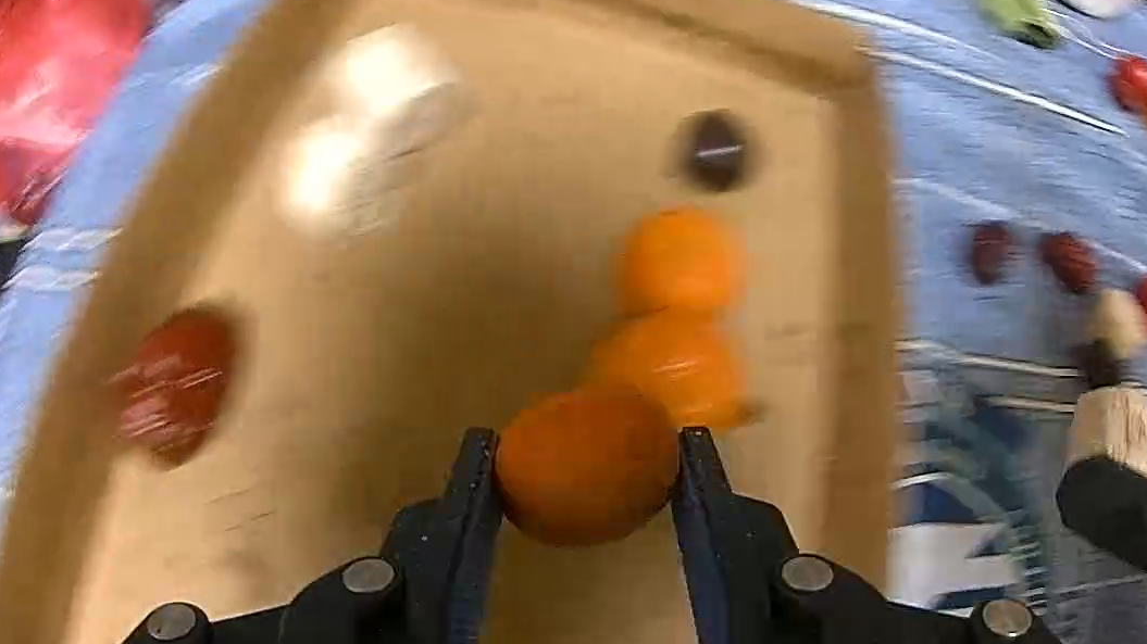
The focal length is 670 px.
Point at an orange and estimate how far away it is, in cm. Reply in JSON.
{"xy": [584, 468], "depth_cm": 10.3}
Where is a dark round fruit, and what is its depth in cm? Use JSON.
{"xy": [717, 150], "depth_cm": 20.4}
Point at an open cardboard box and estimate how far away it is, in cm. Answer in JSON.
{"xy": [851, 148], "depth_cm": 22.5}
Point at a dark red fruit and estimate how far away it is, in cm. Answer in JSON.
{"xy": [175, 377], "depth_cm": 14.2}
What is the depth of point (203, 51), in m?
0.207
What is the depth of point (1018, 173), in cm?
25.7
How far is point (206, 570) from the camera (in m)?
0.138
